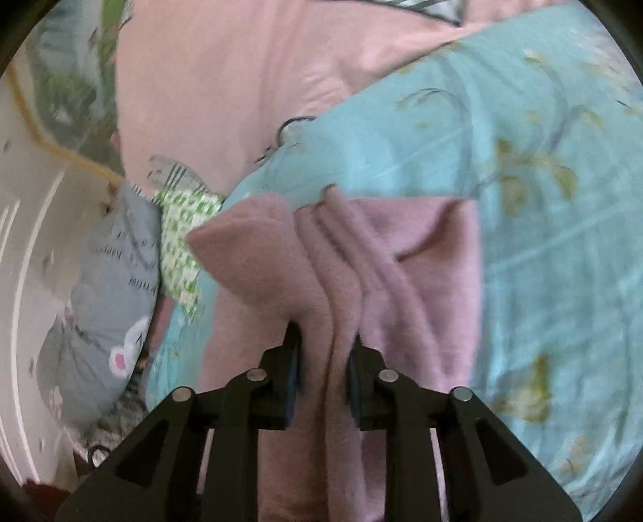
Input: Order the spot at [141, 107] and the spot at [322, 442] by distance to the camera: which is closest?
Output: The nearer one is the spot at [322, 442].
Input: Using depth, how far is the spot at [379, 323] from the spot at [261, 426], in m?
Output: Around 0.068m.
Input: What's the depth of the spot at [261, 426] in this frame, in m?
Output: Depth: 0.065m.
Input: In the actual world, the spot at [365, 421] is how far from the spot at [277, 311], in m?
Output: About 0.067m.
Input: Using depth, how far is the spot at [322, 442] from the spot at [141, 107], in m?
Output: Around 0.463m, point to point.
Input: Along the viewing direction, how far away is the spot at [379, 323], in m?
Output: It's 0.109m away.
